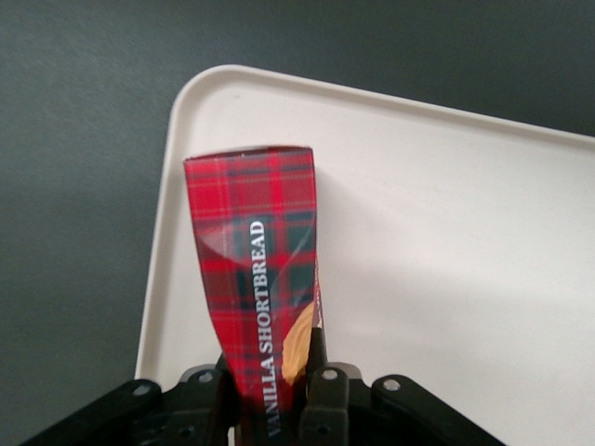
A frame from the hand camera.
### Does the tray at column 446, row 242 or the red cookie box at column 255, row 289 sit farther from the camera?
The tray is more distant.

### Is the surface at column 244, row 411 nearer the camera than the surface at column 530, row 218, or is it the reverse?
Closer: the surface at column 244, row 411

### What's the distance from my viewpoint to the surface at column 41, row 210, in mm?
The surface at column 41, row 210 sits about 213 mm away.

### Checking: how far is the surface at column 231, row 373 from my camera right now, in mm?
It's about 123 mm away.

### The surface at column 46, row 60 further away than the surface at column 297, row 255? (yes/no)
yes

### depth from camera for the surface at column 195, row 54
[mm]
Roughly 211 mm.

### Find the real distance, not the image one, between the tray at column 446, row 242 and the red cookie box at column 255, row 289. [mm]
161 mm

